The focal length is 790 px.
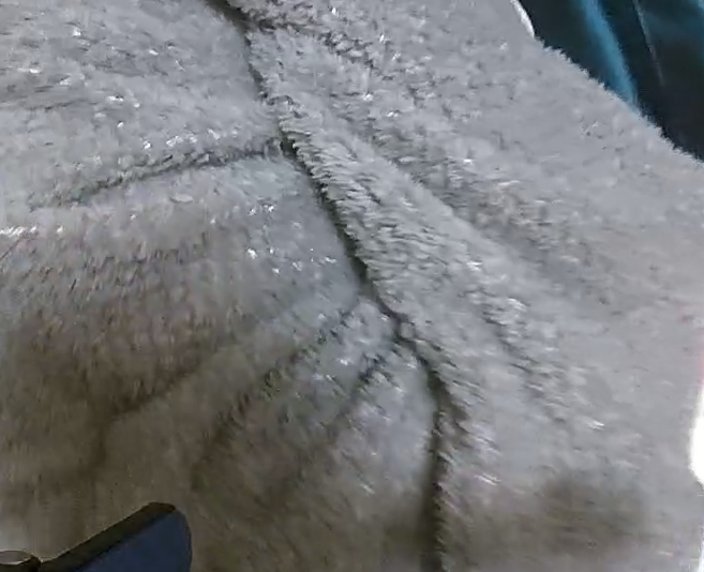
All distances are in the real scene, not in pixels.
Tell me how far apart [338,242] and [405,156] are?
1.30 inches

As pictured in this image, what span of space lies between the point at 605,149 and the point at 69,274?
182mm

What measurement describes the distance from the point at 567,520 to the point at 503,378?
43mm

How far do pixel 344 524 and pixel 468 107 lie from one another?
13.1 cm

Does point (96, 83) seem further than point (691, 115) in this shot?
No

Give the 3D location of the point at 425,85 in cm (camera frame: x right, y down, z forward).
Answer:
(2.2, -6.2, 24.3)

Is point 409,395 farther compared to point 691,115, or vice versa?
point 691,115

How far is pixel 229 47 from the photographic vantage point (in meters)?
0.26

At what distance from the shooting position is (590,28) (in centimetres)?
32.7

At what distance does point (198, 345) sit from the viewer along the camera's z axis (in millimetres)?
232

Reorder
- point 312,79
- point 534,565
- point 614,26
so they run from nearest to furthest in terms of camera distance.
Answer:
point 534,565, point 312,79, point 614,26

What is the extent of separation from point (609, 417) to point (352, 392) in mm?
75

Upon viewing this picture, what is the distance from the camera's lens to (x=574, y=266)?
0.788 feet

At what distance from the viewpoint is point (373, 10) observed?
241 mm

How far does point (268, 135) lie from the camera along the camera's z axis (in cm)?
24.8

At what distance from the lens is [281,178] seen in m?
0.25

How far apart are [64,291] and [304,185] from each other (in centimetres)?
8.0

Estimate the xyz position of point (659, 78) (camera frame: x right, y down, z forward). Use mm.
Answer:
(148, -103, 363)

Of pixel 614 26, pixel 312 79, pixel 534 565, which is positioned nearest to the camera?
pixel 534 565

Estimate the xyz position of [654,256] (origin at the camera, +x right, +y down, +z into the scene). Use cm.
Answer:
(10.2, -1.0, 25.9)

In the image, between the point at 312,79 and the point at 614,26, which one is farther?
the point at 614,26

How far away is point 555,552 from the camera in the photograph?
205 mm

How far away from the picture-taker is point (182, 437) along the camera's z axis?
0.23m
